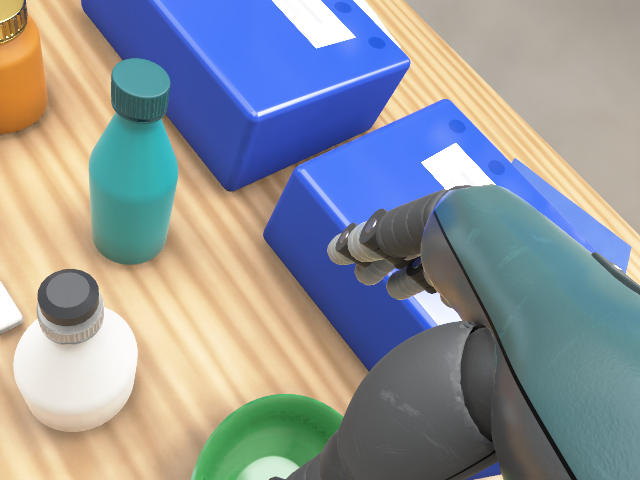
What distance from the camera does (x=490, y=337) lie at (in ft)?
0.314

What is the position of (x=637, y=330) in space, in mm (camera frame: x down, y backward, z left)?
(14, -75, -49)

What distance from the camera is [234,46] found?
0.429 metres

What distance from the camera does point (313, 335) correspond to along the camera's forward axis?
0.437 m

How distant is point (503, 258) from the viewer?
102 mm

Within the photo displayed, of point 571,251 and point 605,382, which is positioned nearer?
point 605,382

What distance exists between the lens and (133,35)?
47.5cm

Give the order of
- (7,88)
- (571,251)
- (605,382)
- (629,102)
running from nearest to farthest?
1. (605,382)
2. (571,251)
3. (7,88)
4. (629,102)

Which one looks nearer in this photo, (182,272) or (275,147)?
(182,272)

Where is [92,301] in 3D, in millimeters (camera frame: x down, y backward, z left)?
(29, -231, 107)

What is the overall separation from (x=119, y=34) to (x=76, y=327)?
0.368 m

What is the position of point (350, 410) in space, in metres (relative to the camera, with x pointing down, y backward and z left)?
(0.039, -0.113, -0.007)

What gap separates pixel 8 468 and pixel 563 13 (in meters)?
1.748

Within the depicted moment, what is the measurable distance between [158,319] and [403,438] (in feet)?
1.093

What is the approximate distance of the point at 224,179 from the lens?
1.538 ft

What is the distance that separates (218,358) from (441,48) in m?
0.603

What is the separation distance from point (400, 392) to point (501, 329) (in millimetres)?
24

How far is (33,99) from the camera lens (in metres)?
0.423

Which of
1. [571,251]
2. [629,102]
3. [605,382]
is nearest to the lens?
[605,382]

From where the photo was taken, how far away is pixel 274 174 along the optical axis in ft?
1.693

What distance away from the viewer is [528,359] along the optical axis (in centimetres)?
8.1

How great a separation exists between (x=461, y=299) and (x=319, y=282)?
0.321 m

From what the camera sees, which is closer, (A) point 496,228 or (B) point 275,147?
(A) point 496,228
